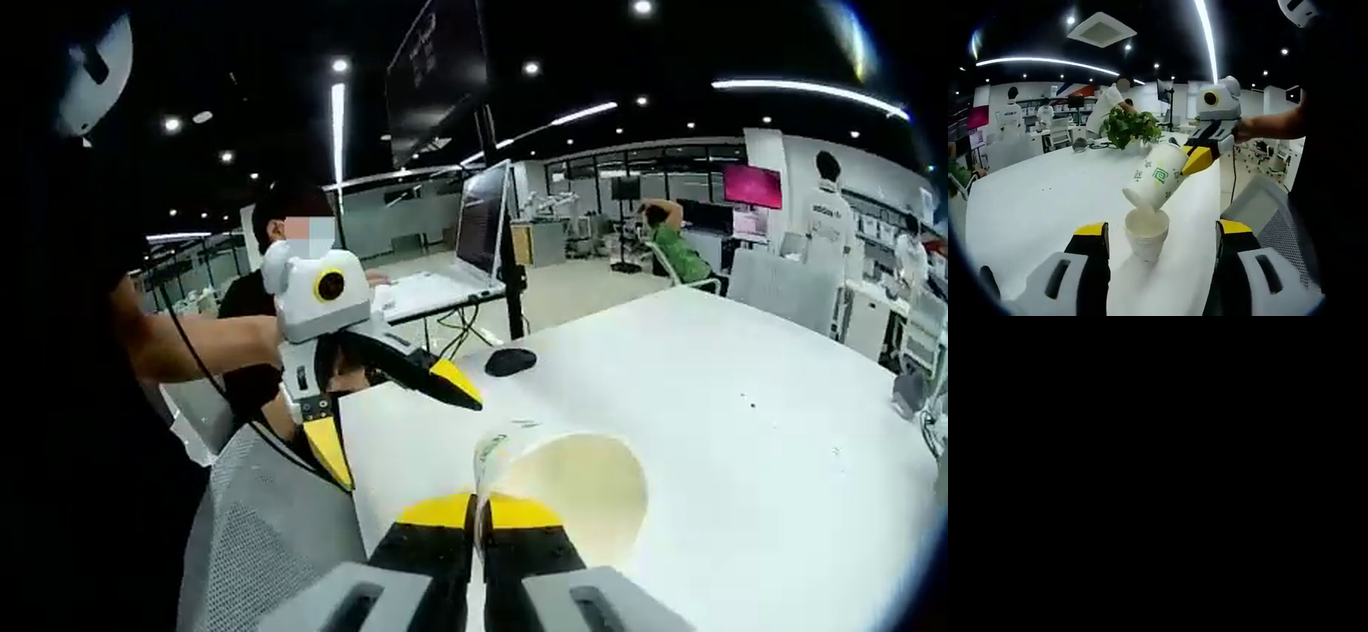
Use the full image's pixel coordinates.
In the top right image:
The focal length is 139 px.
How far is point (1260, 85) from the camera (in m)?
3.879
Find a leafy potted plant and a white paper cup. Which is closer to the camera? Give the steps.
Leafy potted plant: at (1132, 127), depth ≈ 79.5 cm
White paper cup: at (1147, 231), depth ≈ 19.0 cm
Depths: 19.0 < 79.5
Answer: white paper cup
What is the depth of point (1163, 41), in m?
2.585
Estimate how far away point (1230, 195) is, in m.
1.890
